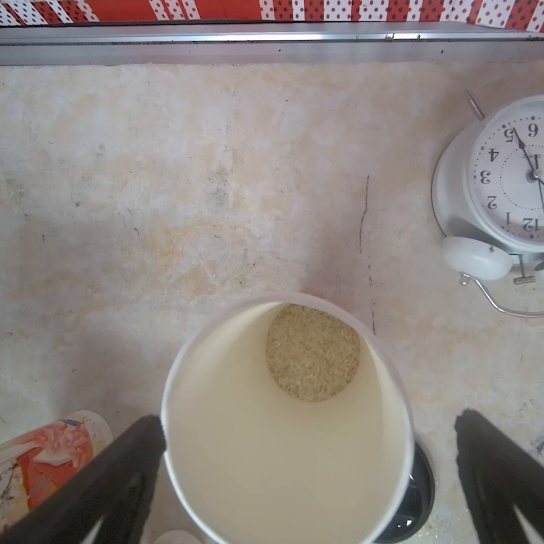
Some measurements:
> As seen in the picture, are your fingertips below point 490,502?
no
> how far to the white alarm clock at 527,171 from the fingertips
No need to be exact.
23 centimeters
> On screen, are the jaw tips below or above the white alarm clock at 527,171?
below
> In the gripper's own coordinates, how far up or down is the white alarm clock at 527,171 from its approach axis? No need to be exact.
5 centimeters up
